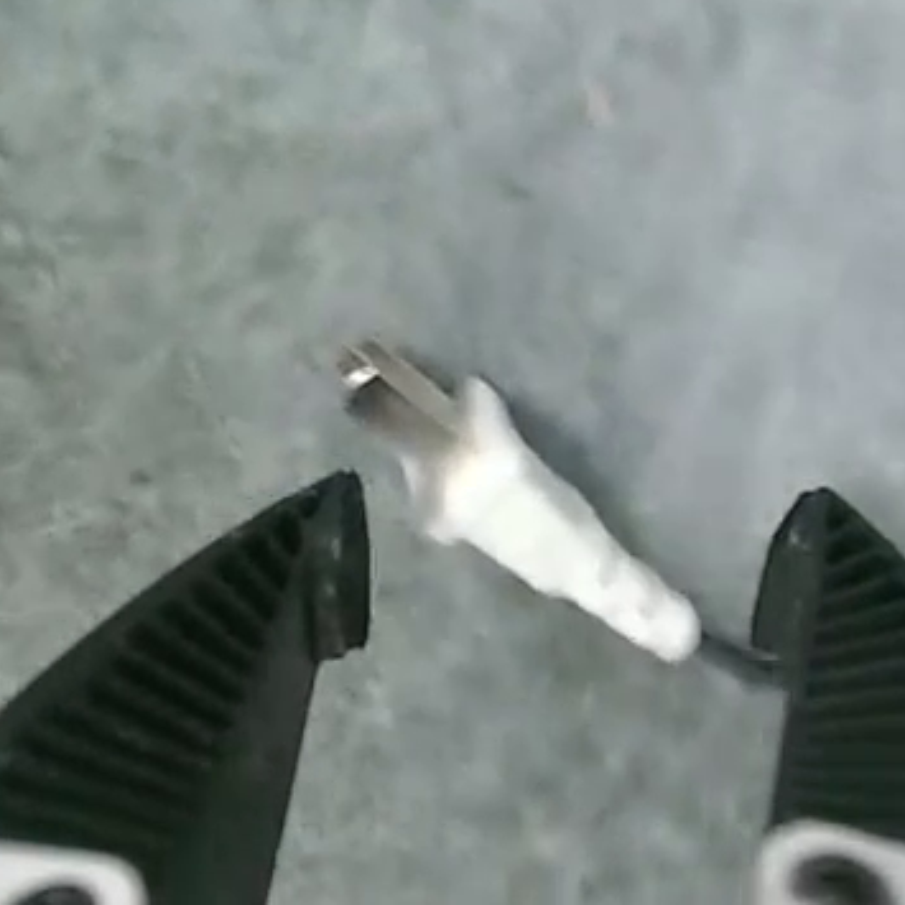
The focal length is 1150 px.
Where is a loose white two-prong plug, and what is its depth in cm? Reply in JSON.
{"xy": [506, 508], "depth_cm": 14.0}
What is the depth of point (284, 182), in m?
0.137
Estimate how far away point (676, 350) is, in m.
0.137
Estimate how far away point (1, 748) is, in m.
0.085
